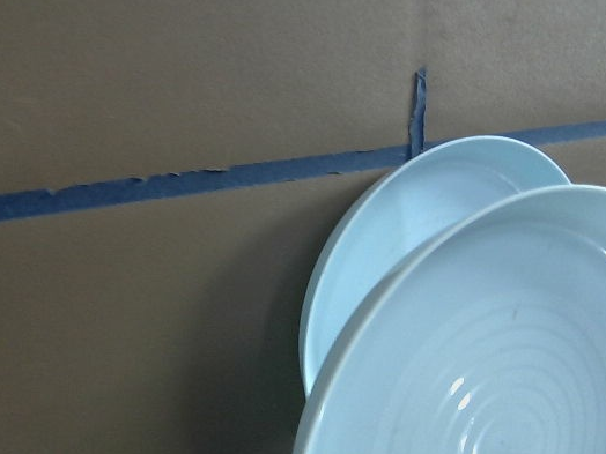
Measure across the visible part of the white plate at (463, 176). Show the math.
Physical span ≈ 13.4 cm
Edges: (301, 322), (521, 143)
Span in the image = √((521 - 301)² + (322 - 143)²) = 284 px
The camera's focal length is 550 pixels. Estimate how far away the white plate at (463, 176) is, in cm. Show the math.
Depth = focal length × physical span / span in the image = 550 × 13.4 / 284 = 26.0 cm
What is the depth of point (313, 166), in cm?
23.6
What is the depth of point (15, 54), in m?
0.183
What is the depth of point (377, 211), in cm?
24.4
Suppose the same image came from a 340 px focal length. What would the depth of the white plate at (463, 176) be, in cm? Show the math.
Depth = focal length × physical span / span in the image = 340 × 13.4 / 284 = 16.0 cm
